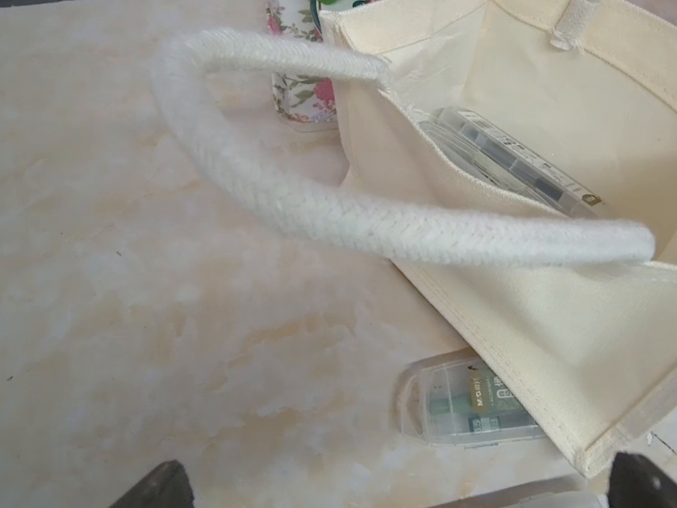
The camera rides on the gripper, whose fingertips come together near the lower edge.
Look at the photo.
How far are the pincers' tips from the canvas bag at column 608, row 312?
about 12.0 cm
